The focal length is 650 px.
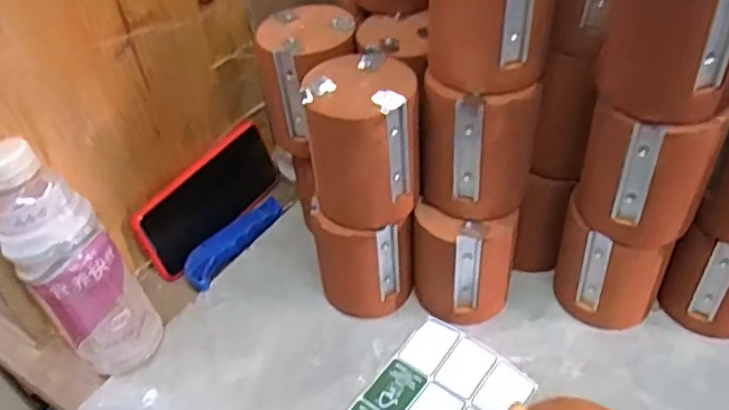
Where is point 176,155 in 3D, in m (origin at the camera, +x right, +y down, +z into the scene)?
(-0.169, -0.045, 0.584)

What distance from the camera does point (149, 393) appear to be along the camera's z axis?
0.501m

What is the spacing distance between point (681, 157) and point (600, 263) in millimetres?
114

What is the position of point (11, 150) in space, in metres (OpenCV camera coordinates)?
(-0.232, -0.036, 0.426)

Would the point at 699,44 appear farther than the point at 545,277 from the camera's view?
No

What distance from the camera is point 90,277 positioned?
46.7 cm

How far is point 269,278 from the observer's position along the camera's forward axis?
1.923ft

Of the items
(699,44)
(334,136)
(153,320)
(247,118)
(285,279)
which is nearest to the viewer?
(699,44)

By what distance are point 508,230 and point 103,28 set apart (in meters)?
0.335

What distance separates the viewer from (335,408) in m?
0.487

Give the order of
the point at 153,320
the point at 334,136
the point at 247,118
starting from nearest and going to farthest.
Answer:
the point at 334,136 → the point at 153,320 → the point at 247,118

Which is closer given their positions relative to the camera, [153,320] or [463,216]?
[463,216]

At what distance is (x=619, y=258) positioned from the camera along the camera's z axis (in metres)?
0.468

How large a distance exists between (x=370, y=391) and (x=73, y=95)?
314mm

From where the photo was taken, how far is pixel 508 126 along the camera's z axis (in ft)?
1.385

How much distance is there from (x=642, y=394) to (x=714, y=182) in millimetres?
165

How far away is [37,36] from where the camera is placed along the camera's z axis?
1.455 ft

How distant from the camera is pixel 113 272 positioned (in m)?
0.482

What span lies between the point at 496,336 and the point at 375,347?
9.7 cm

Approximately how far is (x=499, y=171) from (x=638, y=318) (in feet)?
0.606

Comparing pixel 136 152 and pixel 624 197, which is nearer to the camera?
pixel 624 197

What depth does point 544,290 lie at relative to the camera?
55.7 cm

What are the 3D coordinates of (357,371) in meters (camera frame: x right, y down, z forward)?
(-0.006, 0.131, 0.510)
